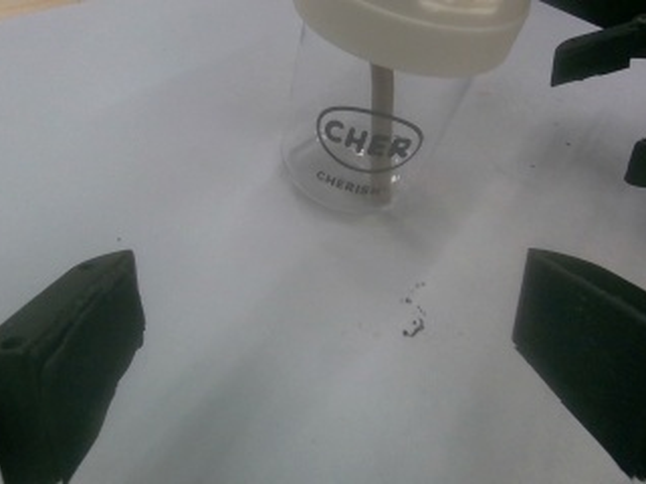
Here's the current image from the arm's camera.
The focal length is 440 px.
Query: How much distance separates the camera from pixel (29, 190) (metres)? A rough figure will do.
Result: Maybe 0.19 metres.
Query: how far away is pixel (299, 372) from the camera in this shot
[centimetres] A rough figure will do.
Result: I'd estimate 16 centimetres.
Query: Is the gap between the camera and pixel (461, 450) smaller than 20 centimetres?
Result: yes
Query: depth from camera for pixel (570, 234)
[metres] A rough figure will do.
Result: I'd say 0.25 metres.
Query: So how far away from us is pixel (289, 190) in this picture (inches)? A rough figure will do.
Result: 9 inches, roughly.
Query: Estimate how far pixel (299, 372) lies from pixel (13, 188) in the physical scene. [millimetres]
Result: Just about 151 millimetres.
